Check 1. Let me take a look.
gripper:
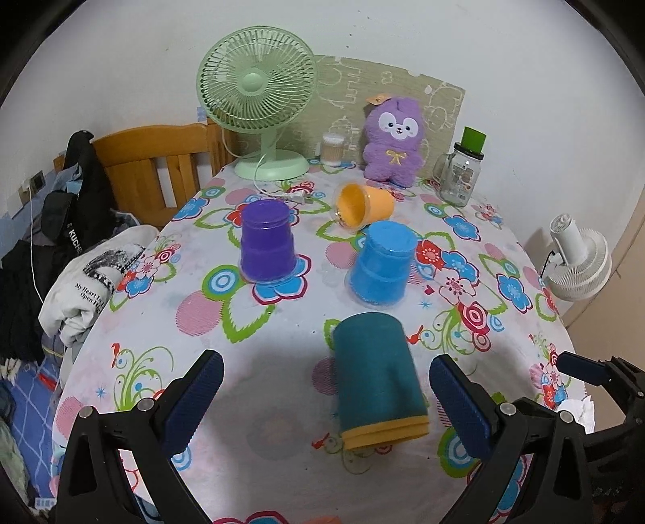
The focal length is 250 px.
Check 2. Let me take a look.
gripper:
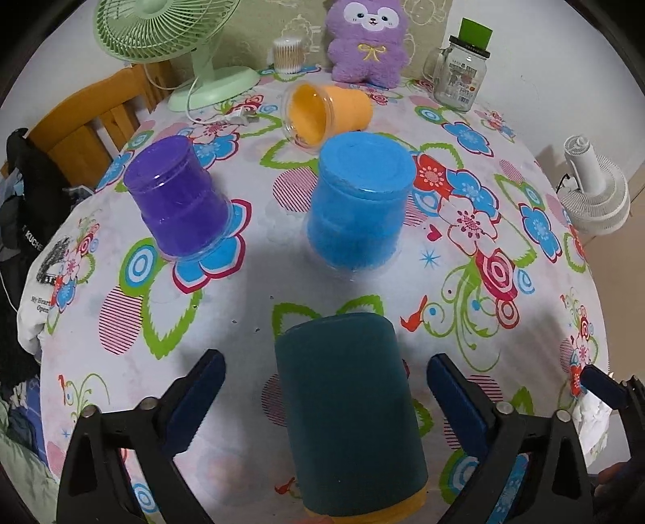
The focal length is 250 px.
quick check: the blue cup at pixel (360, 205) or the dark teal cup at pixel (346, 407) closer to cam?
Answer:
Weighing the blue cup at pixel (360, 205) against the dark teal cup at pixel (346, 407) for camera distance, the nearer is the dark teal cup.
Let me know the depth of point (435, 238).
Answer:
The camera sees point (435, 238) at a depth of 19.4 centimetres.
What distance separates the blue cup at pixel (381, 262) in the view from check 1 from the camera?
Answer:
The range from the camera to the blue cup at pixel (381, 262) in the view from check 1 is 23.5 centimetres.
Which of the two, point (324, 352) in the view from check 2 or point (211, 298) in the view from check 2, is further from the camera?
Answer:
Of the pair point (324, 352) in the view from check 2 and point (211, 298) in the view from check 2, the one farther out is point (211, 298) in the view from check 2.
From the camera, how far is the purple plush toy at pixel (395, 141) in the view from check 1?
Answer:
The purple plush toy at pixel (395, 141) in the view from check 1 lies at roughly 45.7 centimetres from the camera.
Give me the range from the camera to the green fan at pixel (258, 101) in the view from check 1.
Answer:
From where the picture was taken, the green fan at pixel (258, 101) in the view from check 1 is about 32.6 centimetres away.
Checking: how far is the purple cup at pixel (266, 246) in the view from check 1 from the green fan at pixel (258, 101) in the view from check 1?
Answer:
Measured in 3D, the distance from the purple cup at pixel (266, 246) in the view from check 1 to the green fan at pixel (258, 101) in the view from check 1 is 28.1 centimetres.
